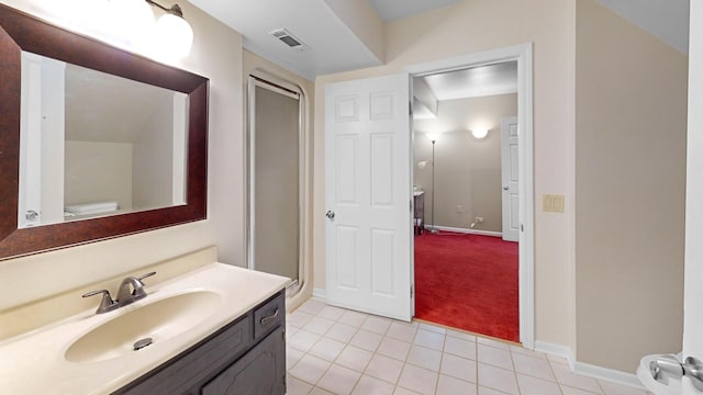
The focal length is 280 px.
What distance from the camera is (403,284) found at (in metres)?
2.34

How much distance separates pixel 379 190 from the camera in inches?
94.3

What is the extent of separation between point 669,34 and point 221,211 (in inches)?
102

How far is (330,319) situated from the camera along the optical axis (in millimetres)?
2395

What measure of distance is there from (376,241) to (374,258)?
149mm

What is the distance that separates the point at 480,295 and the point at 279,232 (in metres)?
2.09

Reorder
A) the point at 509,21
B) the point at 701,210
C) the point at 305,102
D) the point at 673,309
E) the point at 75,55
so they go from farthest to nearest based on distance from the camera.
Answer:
the point at 305,102, the point at 509,21, the point at 673,309, the point at 75,55, the point at 701,210

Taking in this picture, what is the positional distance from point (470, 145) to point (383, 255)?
3966 millimetres

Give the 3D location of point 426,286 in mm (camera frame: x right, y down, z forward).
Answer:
(823, 980, 3059)

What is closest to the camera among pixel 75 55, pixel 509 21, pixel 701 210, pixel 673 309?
pixel 701 210

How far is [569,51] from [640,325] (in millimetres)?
1696

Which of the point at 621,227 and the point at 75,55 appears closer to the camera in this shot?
the point at 75,55

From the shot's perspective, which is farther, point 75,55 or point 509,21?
point 509,21

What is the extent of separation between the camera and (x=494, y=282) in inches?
125

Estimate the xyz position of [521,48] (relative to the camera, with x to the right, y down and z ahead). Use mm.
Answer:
(1189, -1043, 1958)

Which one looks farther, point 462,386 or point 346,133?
point 346,133

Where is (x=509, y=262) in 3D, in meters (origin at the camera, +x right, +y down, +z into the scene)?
(2.15, 0.89, 3.80)

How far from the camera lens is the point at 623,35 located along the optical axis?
5.12ft

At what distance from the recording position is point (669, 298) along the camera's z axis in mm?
1541

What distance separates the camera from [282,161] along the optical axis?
248 cm

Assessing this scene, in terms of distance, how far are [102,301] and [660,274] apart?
271 cm

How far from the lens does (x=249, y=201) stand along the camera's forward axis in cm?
209

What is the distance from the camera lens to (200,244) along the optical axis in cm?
154
